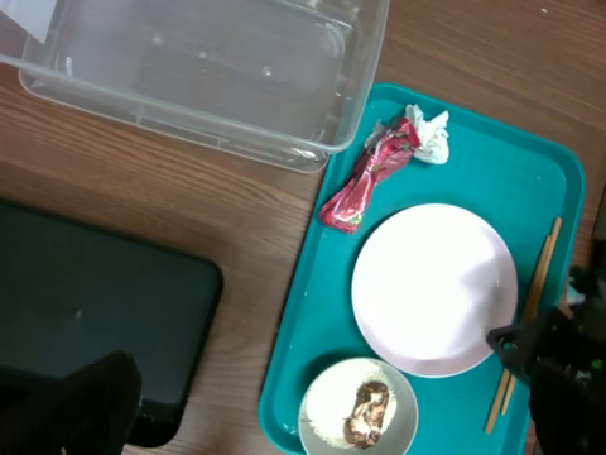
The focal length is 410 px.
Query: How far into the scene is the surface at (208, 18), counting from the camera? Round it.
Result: 18 inches.
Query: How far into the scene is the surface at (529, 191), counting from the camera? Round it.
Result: 19 inches.
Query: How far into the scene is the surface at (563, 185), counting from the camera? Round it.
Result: 19 inches.
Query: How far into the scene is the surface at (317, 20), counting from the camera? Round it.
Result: 18 inches.
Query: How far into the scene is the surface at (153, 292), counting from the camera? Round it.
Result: 17 inches.
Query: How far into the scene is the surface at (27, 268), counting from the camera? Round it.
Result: 17 inches.
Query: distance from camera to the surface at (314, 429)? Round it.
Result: 17 inches.
